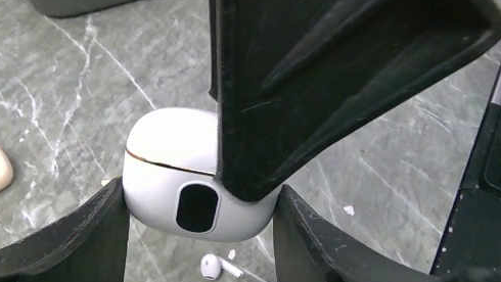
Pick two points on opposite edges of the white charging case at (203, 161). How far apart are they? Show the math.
Physical size ≈ 4.2 cm
Opposite edges: (191, 237), (212, 112)
Apparent size = sqrt((212 - 191)^2 + (237 - 112)^2) = 127 px
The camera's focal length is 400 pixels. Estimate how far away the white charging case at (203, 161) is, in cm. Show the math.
Depth = focal length * physical size / apparent size = 400 * 4.2 / 127 = 13.2 cm
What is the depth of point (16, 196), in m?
0.34
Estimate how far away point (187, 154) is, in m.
0.12
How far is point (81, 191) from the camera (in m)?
0.34
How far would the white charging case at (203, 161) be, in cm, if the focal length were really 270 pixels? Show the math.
Depth = focal length * physical size / apparent size = 270 * 4.2 / 127 = 8.9 cm
